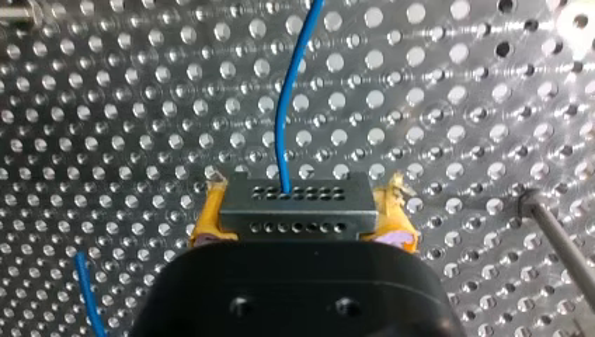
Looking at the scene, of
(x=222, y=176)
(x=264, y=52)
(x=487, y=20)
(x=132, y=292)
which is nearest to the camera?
(x=487, y=20)

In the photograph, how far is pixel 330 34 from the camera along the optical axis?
0.703 feet

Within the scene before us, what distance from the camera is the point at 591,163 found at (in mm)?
205

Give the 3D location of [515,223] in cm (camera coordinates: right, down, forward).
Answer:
(11.7, 2.7, 22.5)

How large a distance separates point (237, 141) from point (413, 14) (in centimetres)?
11.6

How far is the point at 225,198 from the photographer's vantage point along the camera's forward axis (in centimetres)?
12.1

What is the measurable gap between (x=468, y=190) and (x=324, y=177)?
0.252 feet

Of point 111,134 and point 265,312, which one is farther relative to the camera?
point 111,134

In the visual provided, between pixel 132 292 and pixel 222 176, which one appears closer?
pixel 222 176

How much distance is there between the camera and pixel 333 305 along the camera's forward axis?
0.232 feet

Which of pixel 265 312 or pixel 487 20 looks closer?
pixel 265 312

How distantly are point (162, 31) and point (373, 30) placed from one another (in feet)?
0.383

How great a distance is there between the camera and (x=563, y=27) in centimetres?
18.9

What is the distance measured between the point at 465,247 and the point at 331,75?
0.120 meters

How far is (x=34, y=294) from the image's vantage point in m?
0.331

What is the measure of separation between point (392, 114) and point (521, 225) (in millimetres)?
90

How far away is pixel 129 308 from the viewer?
1.018ft

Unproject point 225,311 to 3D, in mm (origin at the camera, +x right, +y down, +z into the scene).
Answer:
(-12, 23, 70)

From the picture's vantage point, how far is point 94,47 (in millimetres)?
249

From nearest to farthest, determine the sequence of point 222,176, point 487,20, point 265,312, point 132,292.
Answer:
point 265,312 < point 487,20 < point 222,176 < point 132,292

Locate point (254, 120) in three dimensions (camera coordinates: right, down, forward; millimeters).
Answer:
(-24, -30, 239)

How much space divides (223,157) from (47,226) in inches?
6.01

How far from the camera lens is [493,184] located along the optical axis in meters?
0.220
